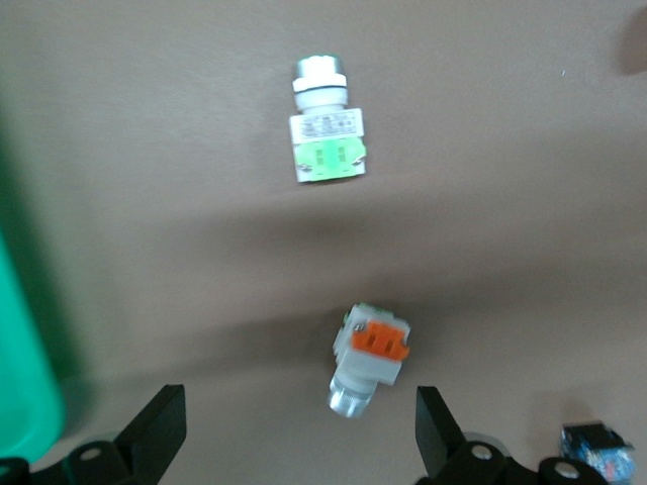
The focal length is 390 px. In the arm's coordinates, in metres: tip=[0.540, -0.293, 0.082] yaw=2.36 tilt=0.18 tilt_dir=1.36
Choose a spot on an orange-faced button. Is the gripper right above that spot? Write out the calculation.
Orange-faced button: at (369, 356)
Spot straight below the gripper: (296, 312)
Gap right in the image ≈ 0.042 m
Gap up in the image ≈ -0.019 m
Image right, in the arm's axes = (cos(yaw), sin(yaw)) = (cos(2.36), sin(2.36)) = (-0.710, 0.704)
Image up, in the arm's axes = (-sin(yaw), cos(yaw)) = (-0.704, -0.710)
Move = gap right × image right + gap up × image up = 0.042 × (-0.710, 0.704) + (-0.019) × (-0.704, -0.710) = (-0.016, 0.043) m
Target = tip + move = (0.540, -0.293) + (-0.016, 0.043) = (0.524, -0.250) m
Length of the move = √((-0.016)² + 0.043²) = 0.046 m
Lined up (within 0.02 m)? 0.046 ≥ 0.02, so no
